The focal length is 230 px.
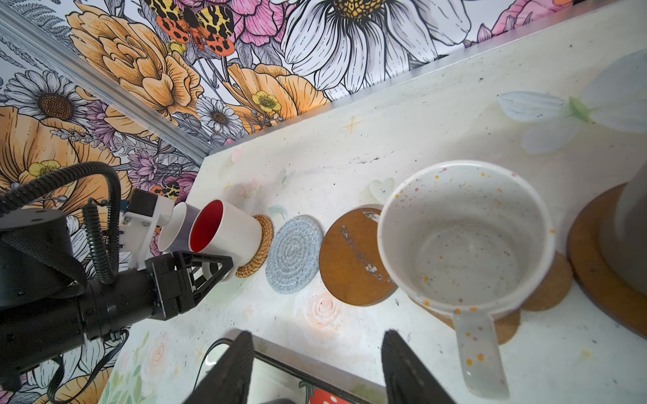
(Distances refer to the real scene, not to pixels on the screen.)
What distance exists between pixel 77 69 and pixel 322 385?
79.1 cm

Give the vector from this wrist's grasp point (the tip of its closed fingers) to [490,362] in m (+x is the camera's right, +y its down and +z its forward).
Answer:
(0.086, 0.018, 0.016)

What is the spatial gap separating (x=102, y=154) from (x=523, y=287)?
80.6 centimetres

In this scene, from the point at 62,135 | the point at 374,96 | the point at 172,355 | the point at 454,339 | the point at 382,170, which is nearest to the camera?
the point at 454,339

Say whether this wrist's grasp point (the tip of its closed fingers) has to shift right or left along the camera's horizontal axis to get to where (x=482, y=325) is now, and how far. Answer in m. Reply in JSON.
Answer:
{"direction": "right", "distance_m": 0.091}

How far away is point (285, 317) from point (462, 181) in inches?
9.99

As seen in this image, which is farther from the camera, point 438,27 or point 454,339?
point 438,27

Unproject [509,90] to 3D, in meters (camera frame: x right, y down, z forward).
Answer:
(0.215, -0.129, 0.252)

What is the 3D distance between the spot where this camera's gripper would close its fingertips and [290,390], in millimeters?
212

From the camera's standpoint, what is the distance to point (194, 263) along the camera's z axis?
0.959ft

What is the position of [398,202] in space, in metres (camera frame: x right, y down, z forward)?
(0.060, -0.007, 0.168)

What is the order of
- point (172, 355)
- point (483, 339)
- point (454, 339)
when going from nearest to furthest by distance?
point (483, 339)
point (454, 339)
point (172, 355)

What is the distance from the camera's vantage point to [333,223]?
30.5 cm

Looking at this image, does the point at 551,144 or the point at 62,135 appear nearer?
the point at 551,144

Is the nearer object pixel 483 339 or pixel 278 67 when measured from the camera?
pixel 483 339

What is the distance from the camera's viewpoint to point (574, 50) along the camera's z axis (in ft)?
0.760

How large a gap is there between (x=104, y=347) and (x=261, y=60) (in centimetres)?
72.3

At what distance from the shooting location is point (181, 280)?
0.866 feet

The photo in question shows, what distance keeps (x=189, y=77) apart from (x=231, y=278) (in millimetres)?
422

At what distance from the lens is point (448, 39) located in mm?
326

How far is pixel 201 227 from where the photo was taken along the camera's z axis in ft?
1.218

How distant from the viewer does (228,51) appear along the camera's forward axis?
0.420 m

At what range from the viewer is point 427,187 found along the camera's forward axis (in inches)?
6.57

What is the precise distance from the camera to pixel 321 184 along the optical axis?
0.363 m

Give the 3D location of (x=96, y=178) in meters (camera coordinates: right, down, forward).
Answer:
(-0.544, -0.082, 0.558)

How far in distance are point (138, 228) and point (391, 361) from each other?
0.987 ft

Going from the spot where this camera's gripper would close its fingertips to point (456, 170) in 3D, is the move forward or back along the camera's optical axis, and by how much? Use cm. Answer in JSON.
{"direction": "forward", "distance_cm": 5.8}
